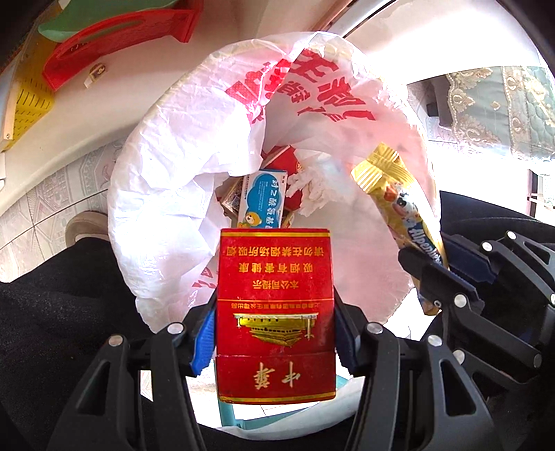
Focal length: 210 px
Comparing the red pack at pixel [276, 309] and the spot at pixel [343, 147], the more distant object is the spot at pixel [343, 147].
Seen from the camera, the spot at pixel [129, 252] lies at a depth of 10 cm.
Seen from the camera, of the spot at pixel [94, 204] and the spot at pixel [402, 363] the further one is the spot at pixel [94, 204].
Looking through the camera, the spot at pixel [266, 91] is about 11 cm away.
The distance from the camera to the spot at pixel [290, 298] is 9 cm.
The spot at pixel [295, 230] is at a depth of 10 cm.
